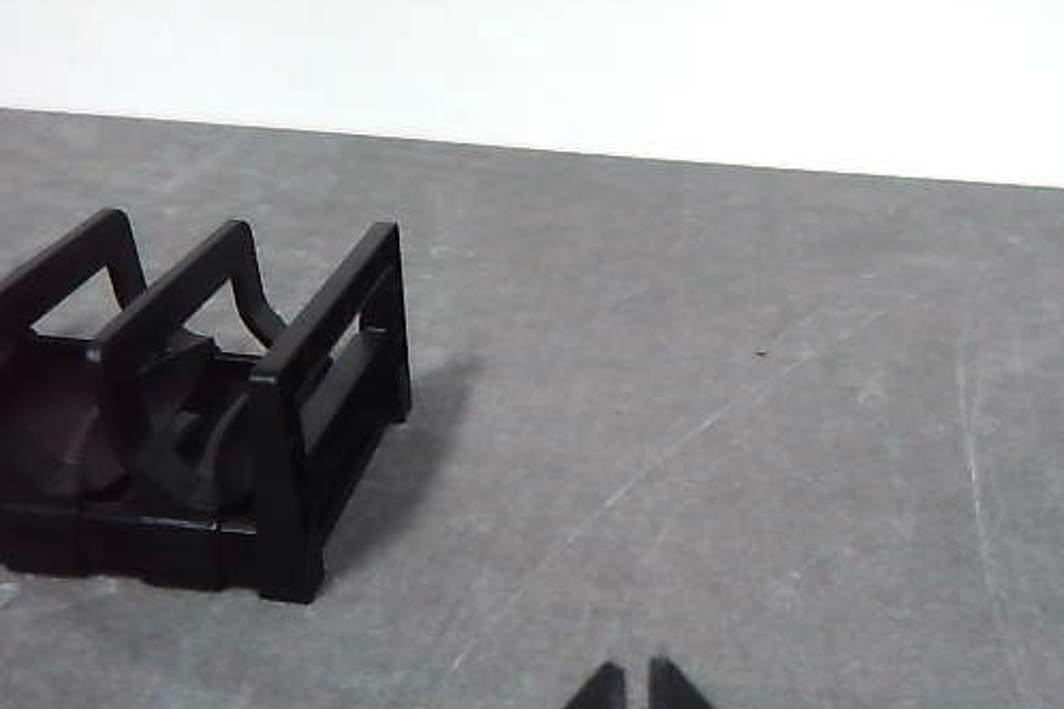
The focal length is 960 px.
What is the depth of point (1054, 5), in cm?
62.8
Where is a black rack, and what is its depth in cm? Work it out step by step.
Pixel: (148, 453)
Endpoints: (156, 583), (173, 267)
Apparent size = sqrt((173 - 156)^2 + (583 - 267)^2) = 316 px
True size: about 9.8 cm
Distance = focal length * true size / apparent size = 960 * 9.8 / 316 = 29.8 cm
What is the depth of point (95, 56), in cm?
66.5
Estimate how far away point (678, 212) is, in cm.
60.3
